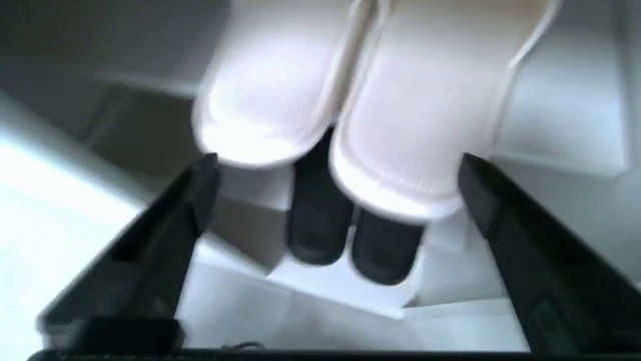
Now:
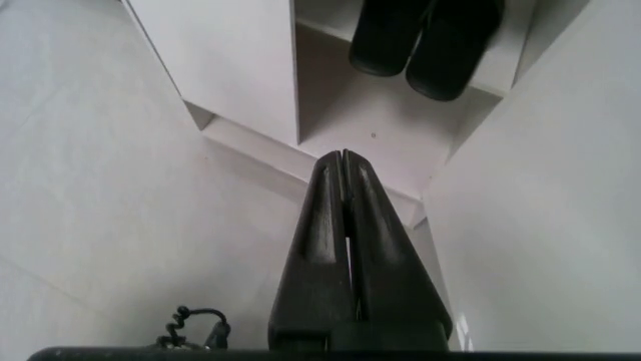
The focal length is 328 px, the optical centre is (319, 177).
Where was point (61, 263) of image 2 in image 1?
out of view
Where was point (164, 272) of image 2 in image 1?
out of view
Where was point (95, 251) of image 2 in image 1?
out of view
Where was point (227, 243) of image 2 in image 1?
out of view
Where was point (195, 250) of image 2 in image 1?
out of view
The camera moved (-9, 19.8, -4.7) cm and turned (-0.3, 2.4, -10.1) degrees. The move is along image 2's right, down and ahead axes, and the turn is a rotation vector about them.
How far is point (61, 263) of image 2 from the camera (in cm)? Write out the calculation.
Same point in image 1: out of view, so can't triangulate
Estimated depth: about 69.3 cm
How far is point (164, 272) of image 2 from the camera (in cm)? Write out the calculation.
Same point in image 1: out of view, so can't triangulate
Estimated depth: about 67.2 cm
